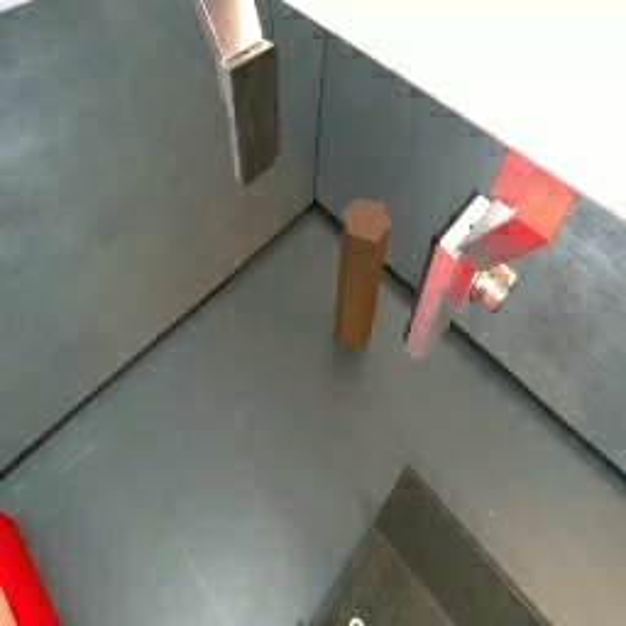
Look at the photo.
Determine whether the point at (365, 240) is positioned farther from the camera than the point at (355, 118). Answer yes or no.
No.

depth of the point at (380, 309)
Roughly 35.5 cm.

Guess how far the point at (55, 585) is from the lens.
Roughly 25.1 cm.

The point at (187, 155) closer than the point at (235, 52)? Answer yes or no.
No.

